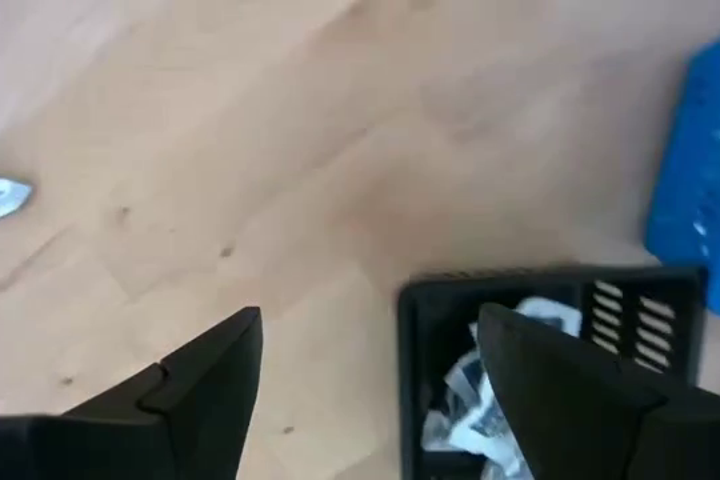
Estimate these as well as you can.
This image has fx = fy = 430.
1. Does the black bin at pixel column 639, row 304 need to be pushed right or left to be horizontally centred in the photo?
left
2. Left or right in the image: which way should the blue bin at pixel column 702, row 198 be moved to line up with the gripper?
left
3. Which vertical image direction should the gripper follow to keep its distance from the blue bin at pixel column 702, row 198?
down
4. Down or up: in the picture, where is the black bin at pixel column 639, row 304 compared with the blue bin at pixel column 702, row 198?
down
